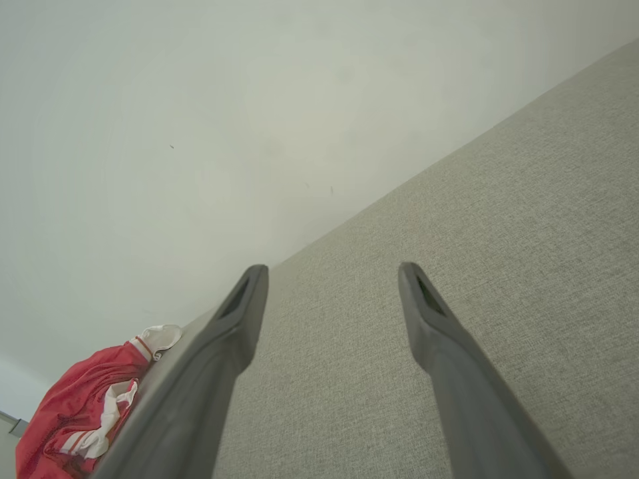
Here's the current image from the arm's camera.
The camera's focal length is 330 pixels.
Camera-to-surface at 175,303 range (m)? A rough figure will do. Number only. 0.85
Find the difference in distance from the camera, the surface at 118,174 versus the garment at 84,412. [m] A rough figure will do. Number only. 0.23
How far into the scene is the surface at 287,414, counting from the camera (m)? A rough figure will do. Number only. 0.25
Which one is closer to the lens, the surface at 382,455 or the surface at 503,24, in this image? surface at 382,455
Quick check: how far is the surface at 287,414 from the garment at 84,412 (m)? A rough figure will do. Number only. 0.39
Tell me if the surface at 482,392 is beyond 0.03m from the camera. Yes.
